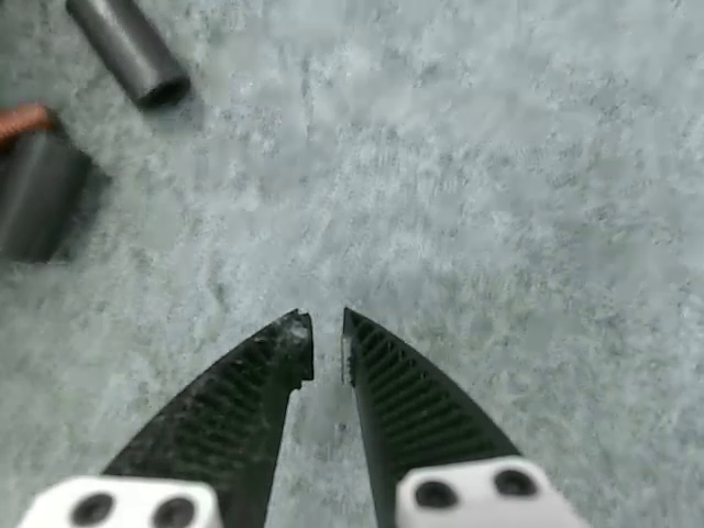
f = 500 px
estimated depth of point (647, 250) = 17.2 cm
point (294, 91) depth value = 15.7 cm
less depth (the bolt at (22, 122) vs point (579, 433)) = the bolt at (22, 122)
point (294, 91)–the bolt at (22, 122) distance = 7.7 cm
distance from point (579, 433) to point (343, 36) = 15.0 cm
